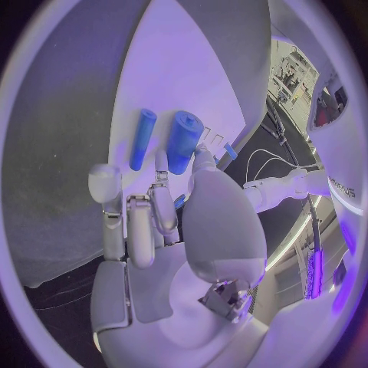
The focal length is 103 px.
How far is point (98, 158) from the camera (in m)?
0.081
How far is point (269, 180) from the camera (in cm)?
35.7
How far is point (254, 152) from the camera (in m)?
0.619
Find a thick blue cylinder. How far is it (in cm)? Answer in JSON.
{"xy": [184, 140], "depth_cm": 10.1}
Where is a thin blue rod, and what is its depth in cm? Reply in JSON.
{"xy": [142, 138], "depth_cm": 8.1}
